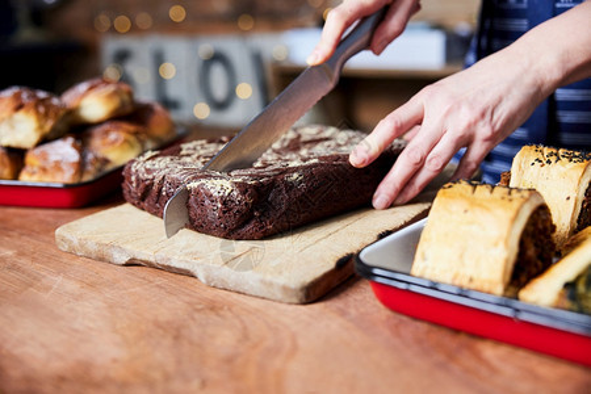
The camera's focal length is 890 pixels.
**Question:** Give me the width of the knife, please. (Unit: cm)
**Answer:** roughly 2.9 cm

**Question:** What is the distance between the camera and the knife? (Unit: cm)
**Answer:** roughly 85.8 cm

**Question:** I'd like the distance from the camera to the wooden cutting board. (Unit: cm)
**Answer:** roughly 76.0 cm

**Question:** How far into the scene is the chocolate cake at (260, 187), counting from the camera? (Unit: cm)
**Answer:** roughly 80.7 cm

